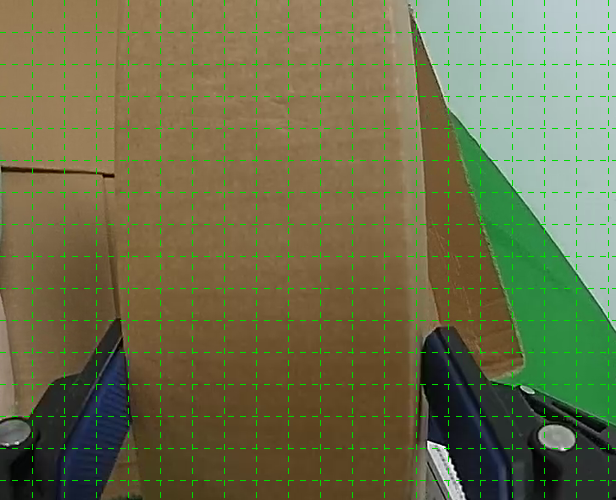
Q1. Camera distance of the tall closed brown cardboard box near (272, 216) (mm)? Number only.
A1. 100

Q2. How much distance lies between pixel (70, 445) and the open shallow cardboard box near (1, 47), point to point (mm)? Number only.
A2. 301

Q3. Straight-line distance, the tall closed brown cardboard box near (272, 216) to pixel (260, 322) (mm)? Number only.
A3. 21

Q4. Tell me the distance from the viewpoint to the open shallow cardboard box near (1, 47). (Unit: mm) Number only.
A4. 275

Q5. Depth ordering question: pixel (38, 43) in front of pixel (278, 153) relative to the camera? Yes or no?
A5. No.

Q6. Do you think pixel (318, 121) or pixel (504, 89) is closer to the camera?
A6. pixel (318, 121)

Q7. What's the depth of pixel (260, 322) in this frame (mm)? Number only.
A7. 102

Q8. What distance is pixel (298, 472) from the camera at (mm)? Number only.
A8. 101

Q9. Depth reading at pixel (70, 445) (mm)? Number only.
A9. 76

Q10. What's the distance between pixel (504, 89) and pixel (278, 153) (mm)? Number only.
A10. 882

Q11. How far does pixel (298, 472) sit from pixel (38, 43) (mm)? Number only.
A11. 319

